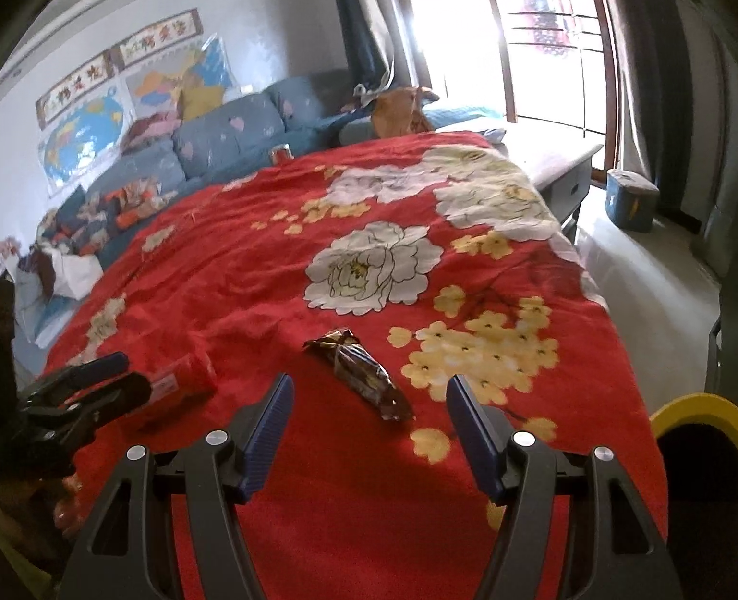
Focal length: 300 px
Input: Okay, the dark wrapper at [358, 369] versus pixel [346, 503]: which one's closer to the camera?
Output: Pixel [346, 503]
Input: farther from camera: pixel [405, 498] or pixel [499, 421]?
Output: Pixel [405, 498]
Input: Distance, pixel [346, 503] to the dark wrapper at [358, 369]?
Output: 0.069 m
